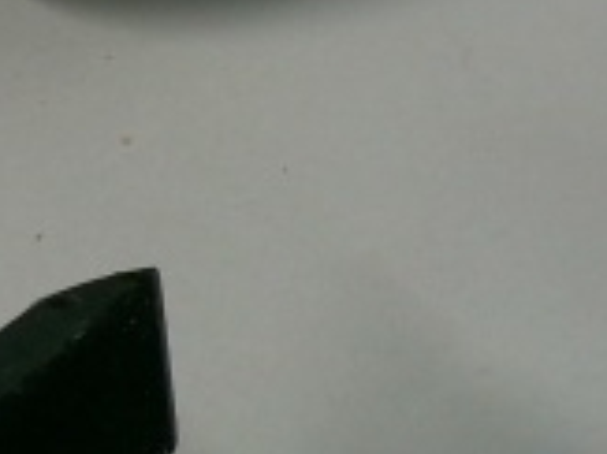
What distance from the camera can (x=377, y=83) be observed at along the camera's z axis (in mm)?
165

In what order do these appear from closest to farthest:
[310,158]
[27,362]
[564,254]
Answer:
[27,362] < [564,254] < [310,158]

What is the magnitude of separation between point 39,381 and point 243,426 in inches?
2.44

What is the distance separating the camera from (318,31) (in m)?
0.181

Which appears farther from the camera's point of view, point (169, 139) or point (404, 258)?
point (169, 139)

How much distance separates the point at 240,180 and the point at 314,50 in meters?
0.036

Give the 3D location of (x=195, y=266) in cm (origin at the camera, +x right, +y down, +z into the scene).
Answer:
(-1.8, 0.7, 15.2)

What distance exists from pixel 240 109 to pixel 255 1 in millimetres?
35

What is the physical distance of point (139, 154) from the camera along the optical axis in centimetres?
17.5

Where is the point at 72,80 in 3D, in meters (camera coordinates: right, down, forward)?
(-0.050, -0.033, 0.197)

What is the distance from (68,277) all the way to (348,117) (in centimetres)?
5.9

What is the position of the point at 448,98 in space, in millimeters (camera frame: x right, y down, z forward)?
(28, -25, 156)

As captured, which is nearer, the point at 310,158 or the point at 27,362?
the point at 27,362

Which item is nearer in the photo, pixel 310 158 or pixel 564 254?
pixel 564 254

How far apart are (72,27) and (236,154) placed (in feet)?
0.225

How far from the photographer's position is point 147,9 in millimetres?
206

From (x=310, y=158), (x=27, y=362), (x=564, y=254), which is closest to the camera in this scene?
(x=27, y=362)

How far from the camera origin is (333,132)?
161 mm

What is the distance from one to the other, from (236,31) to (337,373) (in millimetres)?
93

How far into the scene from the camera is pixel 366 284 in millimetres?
137

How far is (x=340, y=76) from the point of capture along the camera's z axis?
0.170m

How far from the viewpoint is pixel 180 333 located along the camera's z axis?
145mm

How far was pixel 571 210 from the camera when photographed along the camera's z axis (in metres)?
0.131
